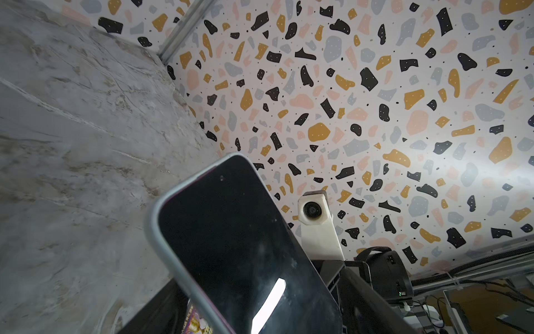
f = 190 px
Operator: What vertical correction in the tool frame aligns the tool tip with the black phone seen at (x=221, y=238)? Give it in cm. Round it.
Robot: Up by 2 centimetres
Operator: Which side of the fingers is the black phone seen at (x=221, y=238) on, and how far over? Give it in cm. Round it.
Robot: Left by 2 centimetres
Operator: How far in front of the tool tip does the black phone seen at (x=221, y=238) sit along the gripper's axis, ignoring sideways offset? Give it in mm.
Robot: 7 millimetres
